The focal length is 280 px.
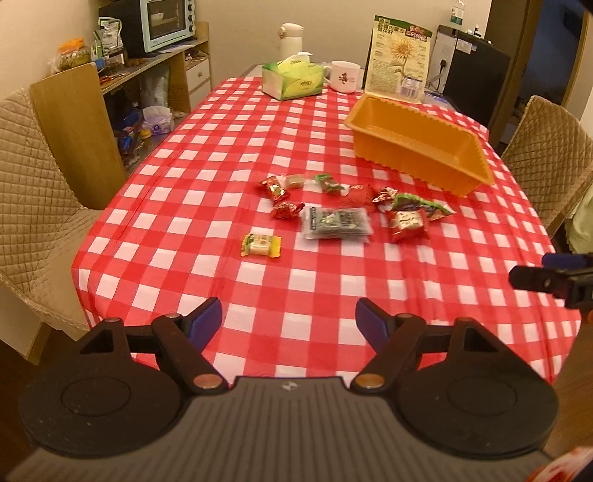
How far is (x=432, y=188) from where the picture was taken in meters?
0.428

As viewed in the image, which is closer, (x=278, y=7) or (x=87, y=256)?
(x=87, y=256)

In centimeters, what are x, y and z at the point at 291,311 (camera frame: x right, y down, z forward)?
(0.2, 7.8, 27.2)

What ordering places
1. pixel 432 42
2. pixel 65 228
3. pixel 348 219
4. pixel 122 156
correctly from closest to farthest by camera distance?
pixel 348 219 < pixel 65 228 < pixel 122 156 < pixel 432 42

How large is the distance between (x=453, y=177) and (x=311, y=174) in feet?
0.788

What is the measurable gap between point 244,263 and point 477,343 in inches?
10.31

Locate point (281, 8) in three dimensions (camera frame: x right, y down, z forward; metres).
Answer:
(-0.043, -1.161, 1.070)

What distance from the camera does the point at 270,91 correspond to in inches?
25.30

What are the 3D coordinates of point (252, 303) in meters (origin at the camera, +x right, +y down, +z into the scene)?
(-0.037, 0.070, 0.276)

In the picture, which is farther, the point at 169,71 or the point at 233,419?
the point at 169,71

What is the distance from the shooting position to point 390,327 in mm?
96

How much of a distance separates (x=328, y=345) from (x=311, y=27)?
1.472 m

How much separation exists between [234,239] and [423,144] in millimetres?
460

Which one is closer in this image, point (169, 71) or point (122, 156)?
point (122, 156)

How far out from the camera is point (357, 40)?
1.145 meters

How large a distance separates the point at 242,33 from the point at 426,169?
134.8cm

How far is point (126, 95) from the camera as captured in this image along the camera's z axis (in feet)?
3.348

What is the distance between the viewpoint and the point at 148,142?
1.007 metres

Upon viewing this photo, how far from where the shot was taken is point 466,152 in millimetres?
486

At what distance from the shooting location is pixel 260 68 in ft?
2.862

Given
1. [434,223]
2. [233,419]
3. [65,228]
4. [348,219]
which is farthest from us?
[65,228]

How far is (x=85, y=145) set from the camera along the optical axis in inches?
29.99

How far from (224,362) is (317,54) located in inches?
58.69
